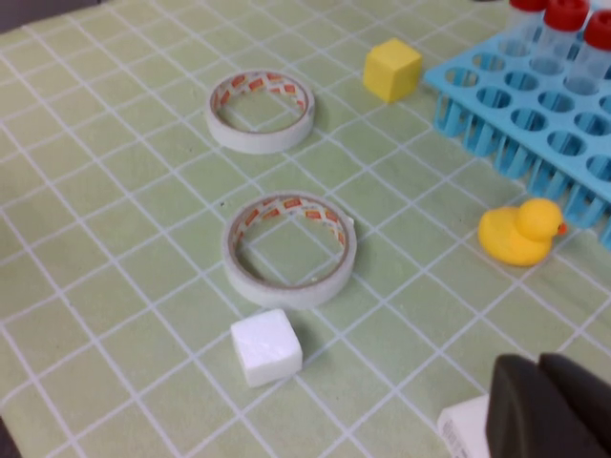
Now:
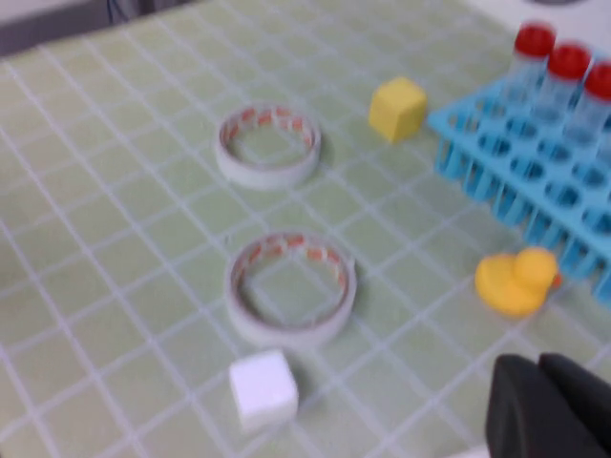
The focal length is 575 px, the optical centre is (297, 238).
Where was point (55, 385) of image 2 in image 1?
[53, 353]
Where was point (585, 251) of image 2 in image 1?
[591, 199]
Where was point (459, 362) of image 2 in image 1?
[465, 314]
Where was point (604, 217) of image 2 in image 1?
[607, 163]
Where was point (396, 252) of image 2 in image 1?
[396, 210]
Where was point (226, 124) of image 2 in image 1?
[216, 92]
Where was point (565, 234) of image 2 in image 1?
[570, 183]
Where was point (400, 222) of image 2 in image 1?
[399, 181]
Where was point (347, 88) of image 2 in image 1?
[340, 52]
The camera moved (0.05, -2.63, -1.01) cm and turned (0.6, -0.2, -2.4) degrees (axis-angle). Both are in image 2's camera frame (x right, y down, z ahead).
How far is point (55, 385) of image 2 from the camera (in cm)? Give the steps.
Same point in image 1: (53, 353)
Lens distortion: small
Without the rotation = (53, 353) rotated by (-0.6, 0.2, 2.4) degrees = (50, 349)
Shift in y = 349 - 385 = -36 px
Pixels from centre = 349 - 238 = 111 px
Depth = (focal length * move down - pixels from centre * move ahead) / shift = (575 * (-2.63) - 111 * (-1.01)) / (-36) = (-1512.25 - (-112.11)) / (-36) = -1400.14 / (-36) = 38.9 cm
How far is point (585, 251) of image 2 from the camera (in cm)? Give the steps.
Same point in image 1: (591, 199)
Lens distortion: small
Without the rotation = (591, 199) rotated by (-0.6, 0.2, 2.4) degrees = (595, 217)
Shift in y = 217 - 251 = -34 px
Pixels from centre = 217 - 238 = -21 px
Depth = (focal length * move down - pixels from centre * move ahead) / shift = (575 * (-2.63) - (-21) * (-1.01)) / (-34) = (-1512.25 - 21.21) / (-34) = -1533.46 / (-34) = 45.1 cm
